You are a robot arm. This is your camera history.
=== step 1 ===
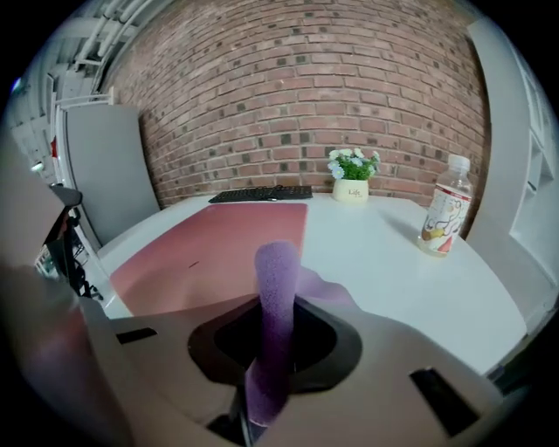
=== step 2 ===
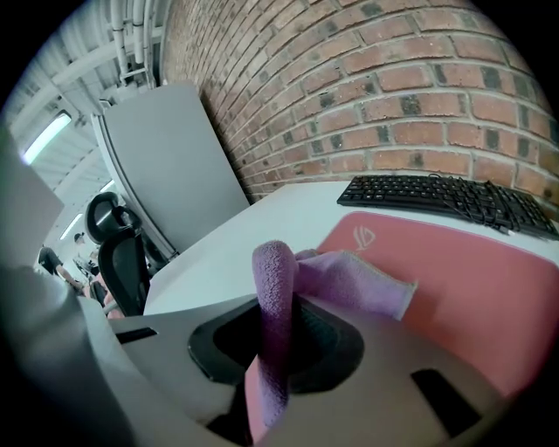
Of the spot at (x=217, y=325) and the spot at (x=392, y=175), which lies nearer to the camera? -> The spot at (x=217, y=325).
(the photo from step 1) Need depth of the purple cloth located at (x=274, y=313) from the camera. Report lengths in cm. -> Around 8.0 cm.
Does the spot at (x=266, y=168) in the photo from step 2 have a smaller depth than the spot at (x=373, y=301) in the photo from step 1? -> Nope.
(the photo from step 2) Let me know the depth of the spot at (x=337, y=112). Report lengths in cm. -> Around 24.9 cm.
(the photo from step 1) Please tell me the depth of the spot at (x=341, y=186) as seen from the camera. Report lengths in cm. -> Around 41.1 cm.
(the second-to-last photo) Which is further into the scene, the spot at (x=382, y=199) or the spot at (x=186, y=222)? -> The spot at (x=382, y=199).
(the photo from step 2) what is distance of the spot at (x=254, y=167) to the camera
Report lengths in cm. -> Around 64.4 cm.
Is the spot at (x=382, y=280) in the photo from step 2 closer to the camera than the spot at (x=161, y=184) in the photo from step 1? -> Yep.
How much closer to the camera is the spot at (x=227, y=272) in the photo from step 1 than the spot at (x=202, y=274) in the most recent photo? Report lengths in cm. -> 4.1 cm.
